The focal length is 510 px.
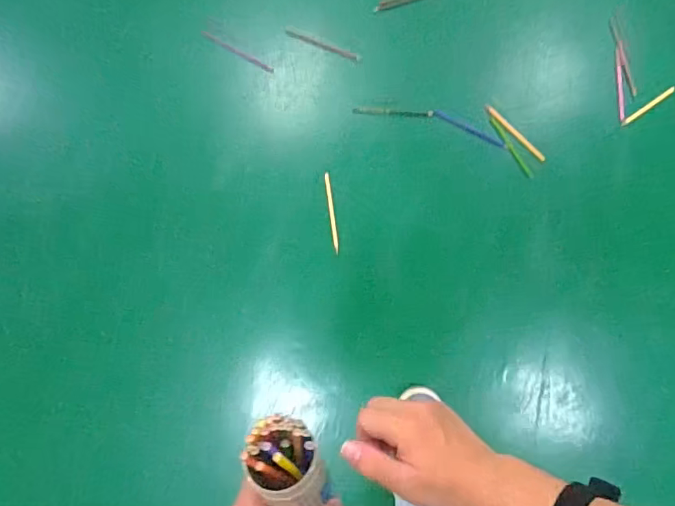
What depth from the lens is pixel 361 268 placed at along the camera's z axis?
105.3 centimetres

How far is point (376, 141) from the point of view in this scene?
1073mm

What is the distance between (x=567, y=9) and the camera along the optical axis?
3.389 feet

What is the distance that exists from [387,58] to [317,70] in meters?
0.152

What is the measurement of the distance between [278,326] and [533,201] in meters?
0.600

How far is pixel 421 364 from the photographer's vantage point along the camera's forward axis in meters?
1.061

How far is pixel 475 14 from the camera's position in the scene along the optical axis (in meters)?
1.069

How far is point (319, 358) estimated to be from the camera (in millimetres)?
1045

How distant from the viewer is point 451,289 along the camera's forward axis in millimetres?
1069

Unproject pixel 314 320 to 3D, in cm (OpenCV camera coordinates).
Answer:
(-4.8, 14.1, 105.7)

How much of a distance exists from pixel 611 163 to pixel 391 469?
959 millimetres

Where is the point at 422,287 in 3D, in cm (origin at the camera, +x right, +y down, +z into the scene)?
(17.9, 7.3, 107.1)

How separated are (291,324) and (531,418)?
0.530m

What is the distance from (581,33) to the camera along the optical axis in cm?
104.8

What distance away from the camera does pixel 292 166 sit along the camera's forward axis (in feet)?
3.528

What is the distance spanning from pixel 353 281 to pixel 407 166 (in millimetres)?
268

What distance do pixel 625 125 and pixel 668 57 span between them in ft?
0.474

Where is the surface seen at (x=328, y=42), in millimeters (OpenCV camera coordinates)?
(-20, -453, 1092)
